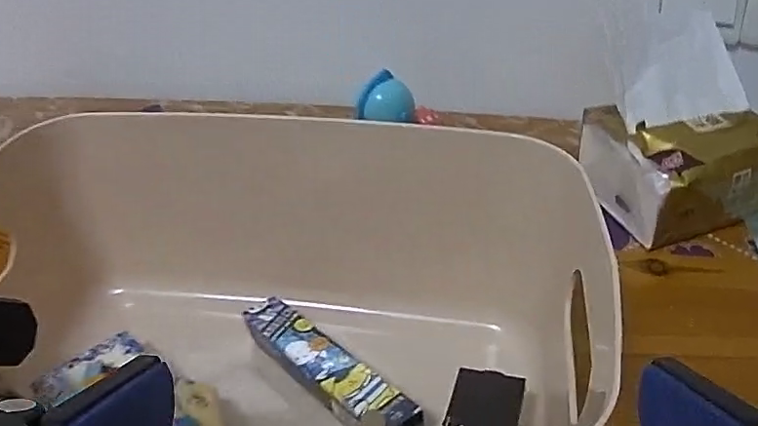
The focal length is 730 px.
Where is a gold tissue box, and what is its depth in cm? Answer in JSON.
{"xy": [679, 180], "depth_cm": 44.6}
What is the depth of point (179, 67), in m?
0.65
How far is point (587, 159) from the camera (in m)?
0.52
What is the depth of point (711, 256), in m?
0.47
